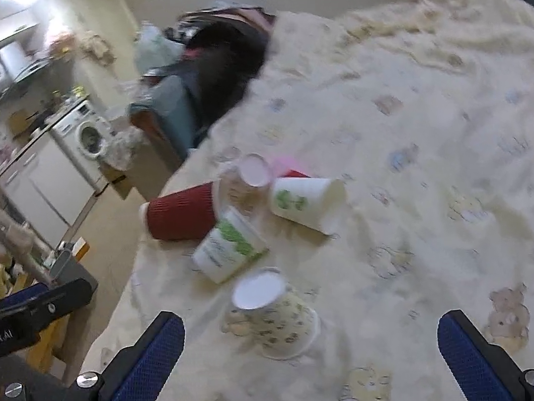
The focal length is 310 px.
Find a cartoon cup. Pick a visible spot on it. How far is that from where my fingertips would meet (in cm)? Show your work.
Where the fingertips would meet: pixel (313, 311), depth ≈ 12.9 cm
Cartoon cup: pixel (285, 326), depth ≈ 27.0 cm
Forward = object depth - fingertip depth = 27.0 - 12.9 = 14.1 cm
Right of the fingertips ≈ -2.4 cm
Down from the fingertips ≈ 5.4 cm
Straight-line distance = sqrt(forward^2 + right^2 + down^2) = sqrt(14.1^2 + (-2.4)^2 + 5.4^2) = 15.3 cm
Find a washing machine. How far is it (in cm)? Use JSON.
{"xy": [81, 132], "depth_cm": 219.6}
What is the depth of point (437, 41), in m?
0.768
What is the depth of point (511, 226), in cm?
29.8
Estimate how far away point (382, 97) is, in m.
0.589
